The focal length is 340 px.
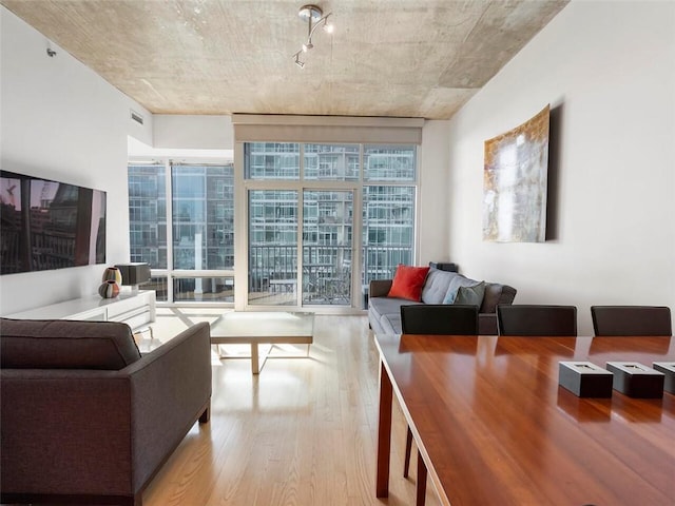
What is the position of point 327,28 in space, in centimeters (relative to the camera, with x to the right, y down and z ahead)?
(-8, -175, 266)

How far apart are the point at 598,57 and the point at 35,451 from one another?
372 centimetres

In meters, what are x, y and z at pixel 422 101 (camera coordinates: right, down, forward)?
(1.11, -1.98, 4.45)

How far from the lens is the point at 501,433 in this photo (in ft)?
2.69

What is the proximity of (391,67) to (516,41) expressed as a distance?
3.76ft

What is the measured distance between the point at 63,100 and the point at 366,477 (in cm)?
422

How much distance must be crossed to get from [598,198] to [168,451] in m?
2.93

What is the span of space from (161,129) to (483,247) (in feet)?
15.6

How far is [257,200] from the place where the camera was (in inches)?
205

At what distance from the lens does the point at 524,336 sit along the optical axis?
1.68 metres

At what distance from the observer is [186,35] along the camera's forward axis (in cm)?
299

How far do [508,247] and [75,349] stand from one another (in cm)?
345

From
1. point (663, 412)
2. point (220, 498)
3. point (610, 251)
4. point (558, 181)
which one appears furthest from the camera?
point (558, 181)

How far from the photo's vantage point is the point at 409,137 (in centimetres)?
507

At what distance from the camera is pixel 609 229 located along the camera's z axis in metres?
2.16

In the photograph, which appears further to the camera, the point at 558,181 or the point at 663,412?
the point at 558,181

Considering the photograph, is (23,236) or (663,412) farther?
(23,236)

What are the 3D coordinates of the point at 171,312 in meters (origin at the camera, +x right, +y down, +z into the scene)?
(-2.51, 0.90, 5.14)

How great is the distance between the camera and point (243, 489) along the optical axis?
5.36ft

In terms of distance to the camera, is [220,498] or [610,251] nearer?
[220,498]

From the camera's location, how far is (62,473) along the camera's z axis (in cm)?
138

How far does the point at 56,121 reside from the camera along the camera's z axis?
10.8 feet

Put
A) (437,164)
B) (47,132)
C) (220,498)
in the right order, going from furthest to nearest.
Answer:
(437,164) → (47,132) → (220,498)
